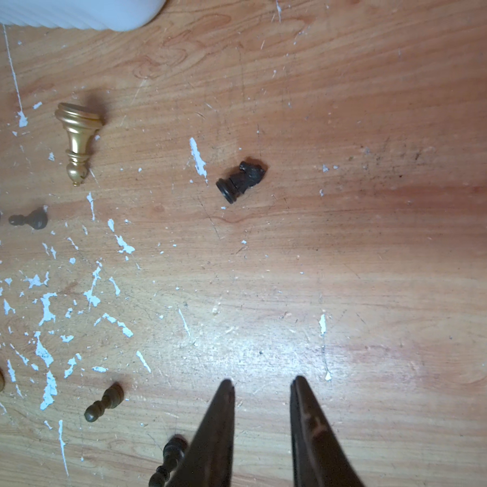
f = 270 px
- Suppose the image were accidentally flipped top-to-bottom. On which side of centre would the black pawn then be, left or right?
= left
- If the black pawn were shoved to the right across the picture, would it head toward the middle or the edge?
= the middle
